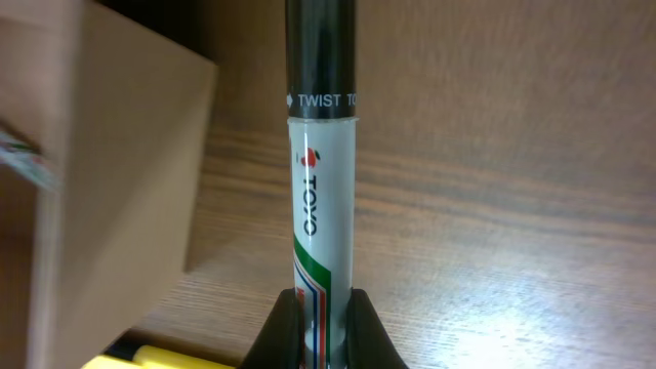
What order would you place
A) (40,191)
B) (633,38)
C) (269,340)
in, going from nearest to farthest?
(269,340)
(633,38)
(40,191)

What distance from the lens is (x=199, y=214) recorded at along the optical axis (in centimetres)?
20.8

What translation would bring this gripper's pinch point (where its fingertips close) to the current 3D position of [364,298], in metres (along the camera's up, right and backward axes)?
(0.006, 0.010, 0.011)

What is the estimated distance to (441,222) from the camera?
7.84 inches

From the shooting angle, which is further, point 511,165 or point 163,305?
point 163,305

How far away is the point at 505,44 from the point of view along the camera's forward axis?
0.180 m

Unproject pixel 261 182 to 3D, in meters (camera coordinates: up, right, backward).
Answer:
(0.000, -0.038, -0.202)

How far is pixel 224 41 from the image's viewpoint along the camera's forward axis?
18.9 centimetres

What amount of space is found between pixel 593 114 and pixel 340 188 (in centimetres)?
18.7

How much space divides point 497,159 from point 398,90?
0.070 m

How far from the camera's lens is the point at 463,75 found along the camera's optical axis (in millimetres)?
184

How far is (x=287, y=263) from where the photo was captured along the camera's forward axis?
21.0cm

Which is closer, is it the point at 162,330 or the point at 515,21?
the point at 515,21

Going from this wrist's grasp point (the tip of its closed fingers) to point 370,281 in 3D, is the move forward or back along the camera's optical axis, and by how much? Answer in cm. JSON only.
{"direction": "forward", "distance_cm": 11.4}

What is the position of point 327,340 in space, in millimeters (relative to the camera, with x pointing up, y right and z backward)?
(-38, 1, -79)

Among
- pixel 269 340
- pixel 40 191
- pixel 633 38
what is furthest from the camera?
pixel 40 191

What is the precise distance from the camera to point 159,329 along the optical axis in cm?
22.5

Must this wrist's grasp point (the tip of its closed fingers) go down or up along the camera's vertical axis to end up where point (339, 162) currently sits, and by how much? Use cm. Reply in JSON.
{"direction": "up", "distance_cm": 3.9}

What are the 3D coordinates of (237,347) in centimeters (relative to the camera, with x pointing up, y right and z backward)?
(-11.1, -5.9, -22.3)

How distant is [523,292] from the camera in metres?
0.203

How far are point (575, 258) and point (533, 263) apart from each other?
0.96 inches

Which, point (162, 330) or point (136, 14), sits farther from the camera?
point (162, 330)

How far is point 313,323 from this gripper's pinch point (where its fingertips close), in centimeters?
1.6

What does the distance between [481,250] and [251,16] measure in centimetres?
19.2

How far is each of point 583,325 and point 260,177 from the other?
0.721 feet

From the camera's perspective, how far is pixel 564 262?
199 millimetres

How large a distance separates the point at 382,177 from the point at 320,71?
0.136m
